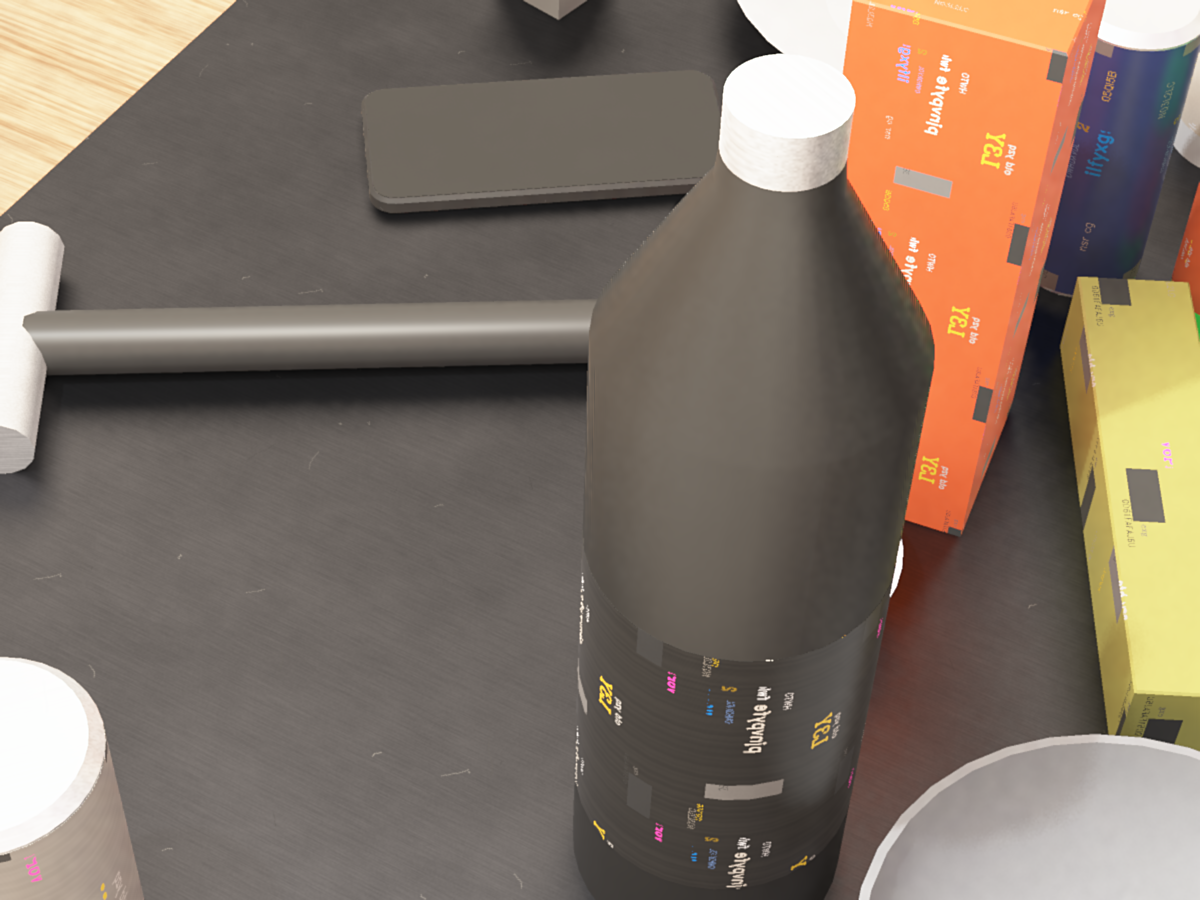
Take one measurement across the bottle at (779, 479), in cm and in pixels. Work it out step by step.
Actual size ≈ 8.5 cm
Opposite edges: (584, 473), (911, 484)
Size in pixels = √((911 − 584)² + (484 − 473)²) = 327 px
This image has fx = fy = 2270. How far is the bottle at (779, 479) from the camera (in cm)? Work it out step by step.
Depth = focal length × actual size / size in pixels = 2270 × 8.5 / 327 = 59.0 cm
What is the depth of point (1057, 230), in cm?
90.0
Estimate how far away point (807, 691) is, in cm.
62.1
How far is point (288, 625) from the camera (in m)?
0.803
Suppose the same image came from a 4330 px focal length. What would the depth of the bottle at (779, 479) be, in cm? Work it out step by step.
Depth = focal length × actual size / size in pixels = 4330 × 8.5 / 327 = 112.6 cm
